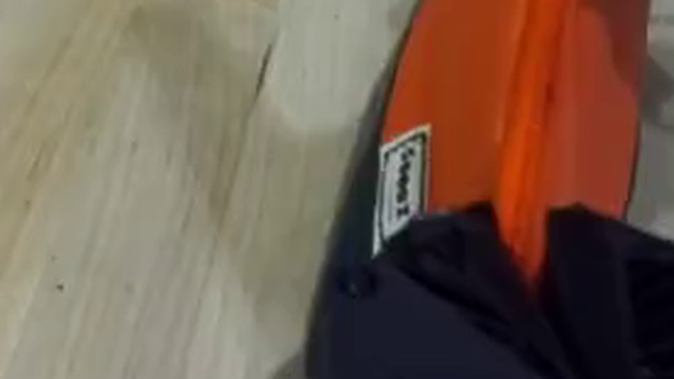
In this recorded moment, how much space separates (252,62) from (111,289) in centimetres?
10.3

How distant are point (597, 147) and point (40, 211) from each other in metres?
0.158

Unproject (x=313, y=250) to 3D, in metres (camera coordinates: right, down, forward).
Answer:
(-0.007, 0.019, 0.280)

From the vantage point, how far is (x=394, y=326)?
151 millimetres

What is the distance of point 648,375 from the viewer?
0.147 metres

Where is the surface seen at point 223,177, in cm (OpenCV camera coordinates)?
(-3.7, -0.4, 28.6)

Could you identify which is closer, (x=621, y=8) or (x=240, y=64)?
(x=621, y=8)

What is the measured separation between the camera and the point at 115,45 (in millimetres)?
305

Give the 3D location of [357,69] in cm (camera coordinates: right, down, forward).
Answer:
(0.8, -4.4, 32.9)

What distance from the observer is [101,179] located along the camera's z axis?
10.77 inches

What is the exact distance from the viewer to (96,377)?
23.9 centimetres

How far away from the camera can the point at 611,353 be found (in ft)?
0.501

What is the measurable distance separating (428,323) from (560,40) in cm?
8.6

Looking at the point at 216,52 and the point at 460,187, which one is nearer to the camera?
the point at 460,187

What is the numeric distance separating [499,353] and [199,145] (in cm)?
16.6

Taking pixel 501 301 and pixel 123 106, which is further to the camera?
pixel 123 106

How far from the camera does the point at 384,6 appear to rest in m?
0.352

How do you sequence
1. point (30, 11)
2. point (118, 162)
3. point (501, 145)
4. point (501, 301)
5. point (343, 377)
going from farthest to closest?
1. point (30, 11)
2. point (118, 162)
3. point (501, 145)
4. point (501, 301)
5. point (343, 377)

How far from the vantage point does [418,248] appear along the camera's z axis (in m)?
0.173

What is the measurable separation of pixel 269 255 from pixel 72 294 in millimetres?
60

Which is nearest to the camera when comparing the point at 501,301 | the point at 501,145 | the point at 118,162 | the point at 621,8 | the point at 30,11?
the point at 501,301

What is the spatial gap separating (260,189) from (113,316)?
0.064 m

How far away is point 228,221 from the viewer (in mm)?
277
